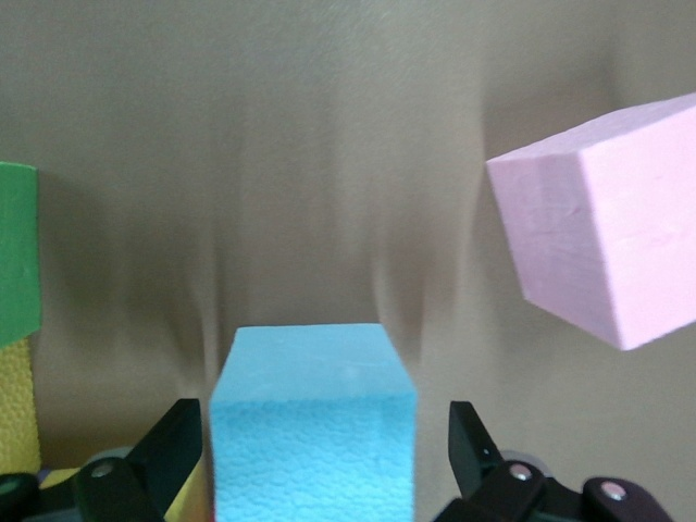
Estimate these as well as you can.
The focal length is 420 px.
Q1. Sideways move to line up with the green block at x=20, y=293, please.
A: right 107 millimetres B: left 107 millimetres
A1. B

Q2. Please state the horizontal and vertical adjustment that aligns the gripper's axis with the pink block at x=595, y=198.
A: right 78 millimetres, up 85 millimetres B: left 78 millimetres, down 85 millimetres C: left 78 millimetres, up 85 millimetres D: right 78 millimetres, down 85 millimetres
A2. A

Q3. In the wrist-mounted camera's picture, how far above or below the tool's aim does the light blue block at x=312, y=402 appear?
A: down 31 millimetres B: up 31 millimetres
A3. B

